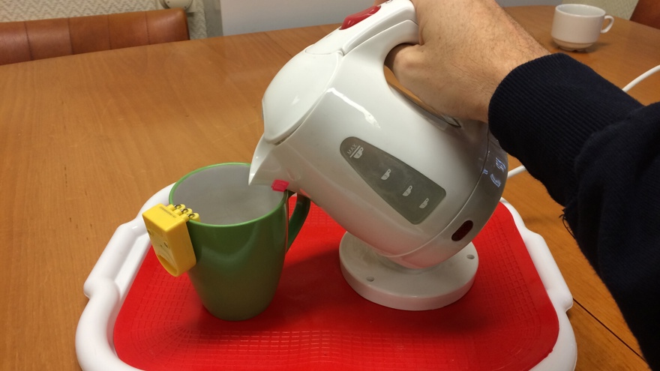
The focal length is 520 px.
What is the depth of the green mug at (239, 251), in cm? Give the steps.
Opposite edges: (239, 162), (239, 320)
Physical span: about 13.8 cm
Apparent span = 320 - 162 = 158 px
Depth = focal length * physical span / apparent span = 520 * 13.8 / 158 = 45.4 cm
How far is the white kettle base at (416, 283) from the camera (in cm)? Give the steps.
Opposite edges: (340, 268), (474, 280)
Physical span: about 12.8 cm
Apparent span = sqrt((474 - 340)^2 + (280 - 268)^2) = 135 px
Depth = focal length * physical span / apparent span = 520 * 12.8 / 135 = 49.3 cm
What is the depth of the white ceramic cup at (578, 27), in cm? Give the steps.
Opposite edges: (551, 25), (612, 25)
Physical span: about 11.8 cm
Apparent span = 612 - 551 = 61 px
Depth = focal length * physical span / apparent span = 520 * 11.8 / 61 = 100.6 cm
